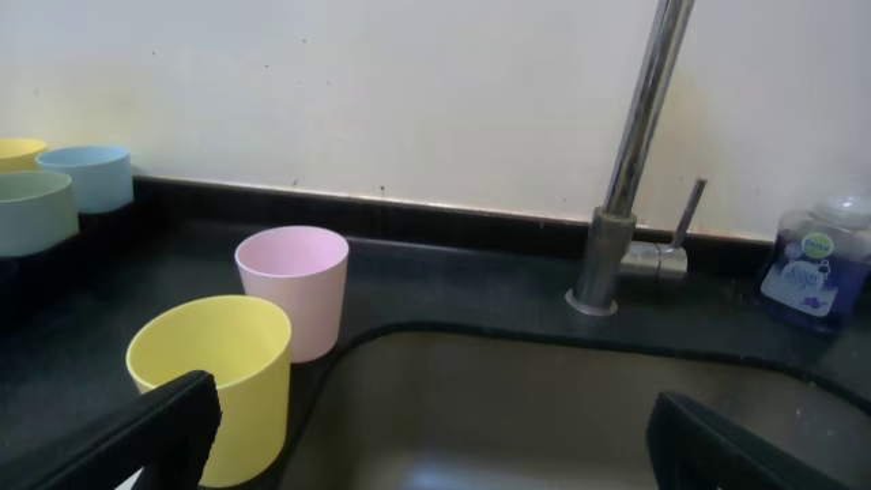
Q: how far sideways is the yellow cup at (222, 335) from the tool tip
Report lengths in cm. Round it. Number only. Use signs: + is right.
A: -13
Q: to reach the soap bottle do the jaws go right? Reply YES or NO.
A: YES.
Q: Lateral offset direction of the pink cup at (291, 257) relative to the TCP: left or right?
A: left
Q: I want to know how far the yellow cup at (222, 335) is from the camera. Report lengths in cm. Round it. Number only.
A: 26
Q: What advance is still needed to bring the fingertips level with the pink cup at (291, 257) (cm)? Round it. Number only.
A: 22
Q: Distance between end-effector fingertips and the tap (cm)? Round it. Number only.
A: 32
Q: How far to go forward till I'm level with the soap bottle (cm)? Round it. Number only.
A: 26
